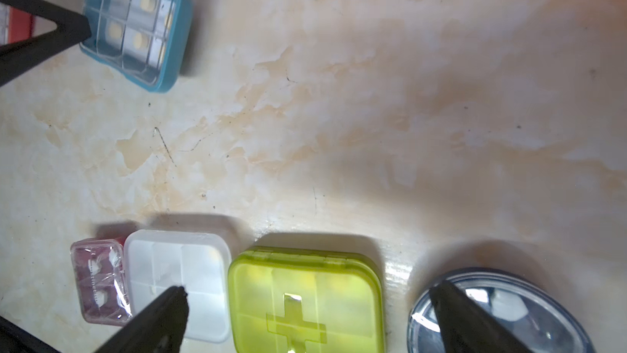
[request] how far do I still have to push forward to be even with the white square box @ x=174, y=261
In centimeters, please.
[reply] ~7 centimeters
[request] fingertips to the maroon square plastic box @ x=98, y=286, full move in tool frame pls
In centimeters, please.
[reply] 19 centimeters to the left, 11 centimeters down and 9 centimeters forward
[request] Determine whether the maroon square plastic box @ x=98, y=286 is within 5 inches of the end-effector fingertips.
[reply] no
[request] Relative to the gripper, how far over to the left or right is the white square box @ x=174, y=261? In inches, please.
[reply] 4 inches to the left
